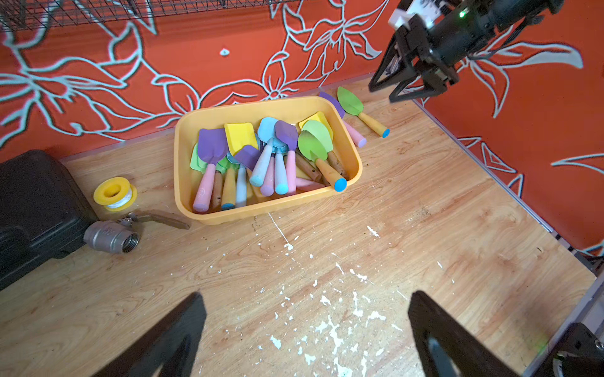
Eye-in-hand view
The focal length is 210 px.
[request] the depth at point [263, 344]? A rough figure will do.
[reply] 33 cm
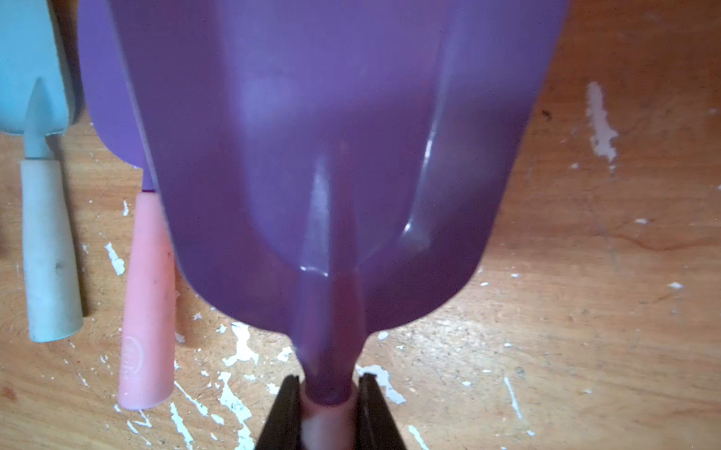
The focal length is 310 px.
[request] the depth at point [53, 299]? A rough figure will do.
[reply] 17 cm
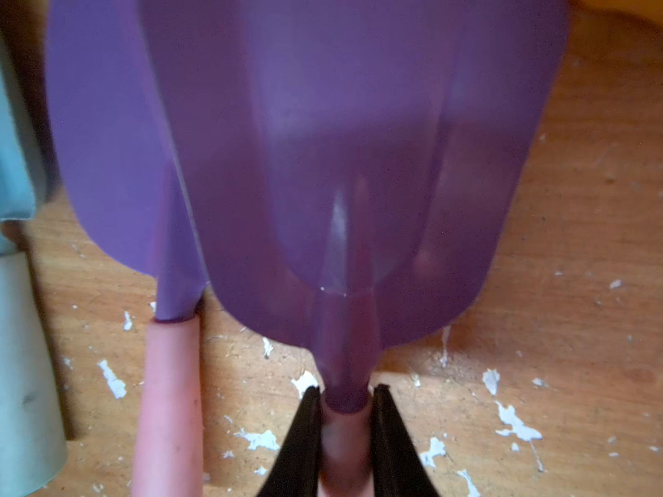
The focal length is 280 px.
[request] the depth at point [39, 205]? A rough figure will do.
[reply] 12 cm
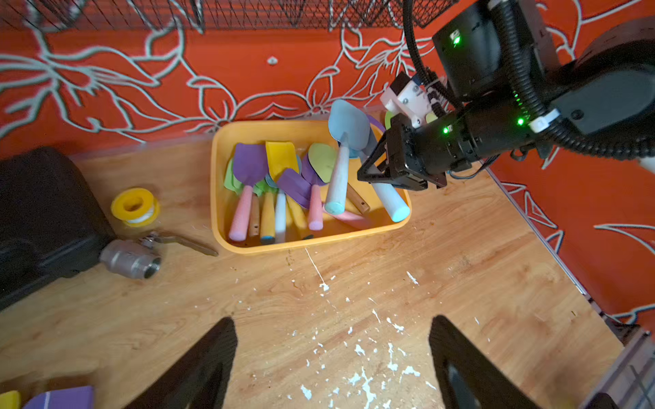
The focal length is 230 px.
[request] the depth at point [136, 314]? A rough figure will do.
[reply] 33 cm
